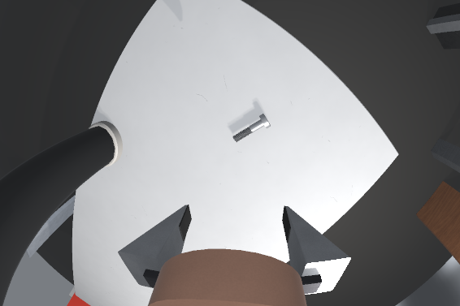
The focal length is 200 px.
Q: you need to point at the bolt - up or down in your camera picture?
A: Up.
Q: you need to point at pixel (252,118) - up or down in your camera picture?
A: Up.
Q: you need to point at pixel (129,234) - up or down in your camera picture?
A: Down.
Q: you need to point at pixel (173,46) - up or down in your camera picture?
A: Up.
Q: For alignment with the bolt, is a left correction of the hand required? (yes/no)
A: No.
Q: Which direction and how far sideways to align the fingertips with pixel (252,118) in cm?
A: 1.7 centimetres right.
